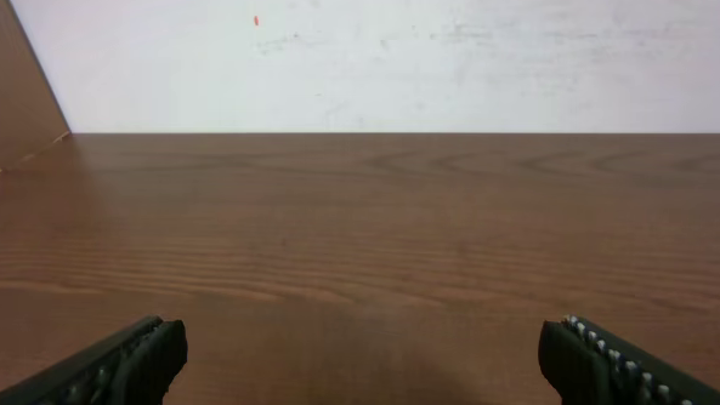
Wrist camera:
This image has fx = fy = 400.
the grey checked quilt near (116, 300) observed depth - not in frame
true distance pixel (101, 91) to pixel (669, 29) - 817 mm
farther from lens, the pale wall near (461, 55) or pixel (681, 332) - the pale wall near (461, 55)
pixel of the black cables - can't see any black cables
